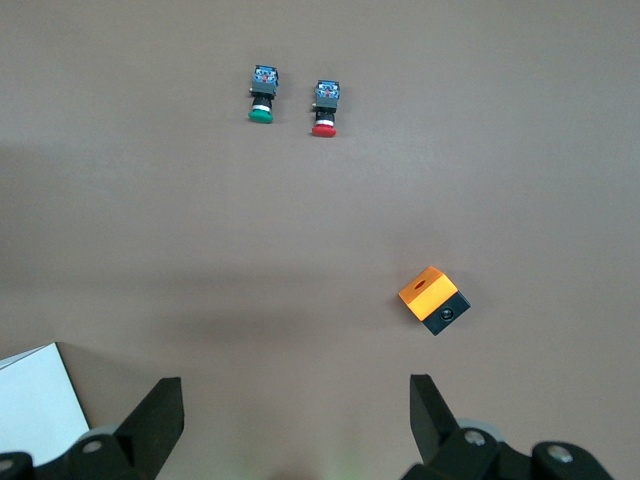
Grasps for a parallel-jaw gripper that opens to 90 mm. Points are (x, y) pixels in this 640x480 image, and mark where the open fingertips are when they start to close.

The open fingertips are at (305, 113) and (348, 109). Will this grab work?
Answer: Yes

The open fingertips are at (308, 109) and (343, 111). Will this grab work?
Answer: Yes

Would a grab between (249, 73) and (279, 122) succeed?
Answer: Yes

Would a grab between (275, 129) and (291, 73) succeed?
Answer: No

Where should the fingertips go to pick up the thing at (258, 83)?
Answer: [[246, 92], [283, 99]]

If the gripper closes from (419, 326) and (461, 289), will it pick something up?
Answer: Yes

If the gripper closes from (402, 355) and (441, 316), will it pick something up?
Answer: No

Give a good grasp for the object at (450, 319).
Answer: [[411, 319], [456, 281]]

